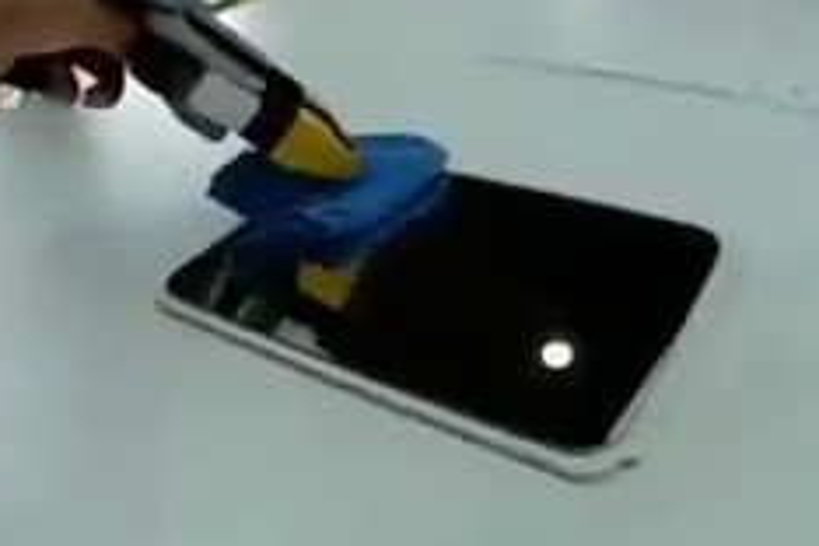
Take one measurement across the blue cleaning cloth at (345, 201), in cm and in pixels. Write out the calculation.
Real span ≈ 10.6 cm
Edge pixels: (238, 215), (447, 188)
Apparent span = √((447 − 238)² + (215 − 188)²) = 211 px
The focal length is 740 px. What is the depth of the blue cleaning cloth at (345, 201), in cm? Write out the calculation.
Distance = focal length × real span ÷ apparent span = 740 × 10.6 ÷ 211 = 37.2 cm
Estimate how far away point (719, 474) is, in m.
0.209
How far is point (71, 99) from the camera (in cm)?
36.3
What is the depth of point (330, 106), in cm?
54.0
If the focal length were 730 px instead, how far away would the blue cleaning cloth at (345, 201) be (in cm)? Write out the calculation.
Distance = focal length × real span ÷ apparent span = 730 × 10.6 ÷ 211 = 36.7 cm
